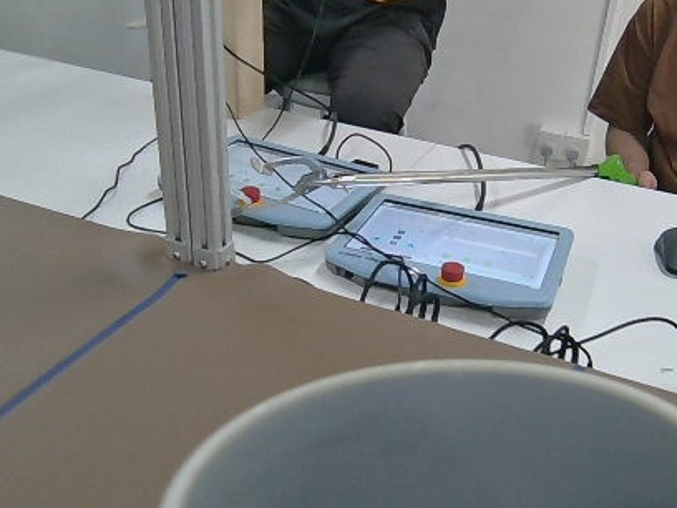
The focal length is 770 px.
camera to the spot at (x=198, y=374) distance pls
(in centimeters) Roughly is fine.
The spot at (x=198, y=374) sits about 67 cm away.

How far into the scene is the spot at (x=183, y=455), counting from the camera (centimeters)? Roughly is fine.
I'd say 58 cm.

Depth of the spot at (x=206, y=480) from the viewer (centimeters)? Roughly is fine.
It's roughly 13 cm from the lens.

From where this photo was taken, how far away is the spot at (x=603, y=244) (centimeters)? Roughly is fine.
110 cm or so.

How far away from the viewer does the spot at (x=171, y=407) sit (centimeters)? Roughly is fine.
Approximately 63 cm.

How far away from the viewer does the spot at (x=178, y=417) sit (centimeters)? Roughly is fine.
It's about 62 cm away.

From where this photo was taken, how far away is the spot at (x=642, y=153) (centimeters)? Roughly is fine.
It's roughly 158 cm from the lens.

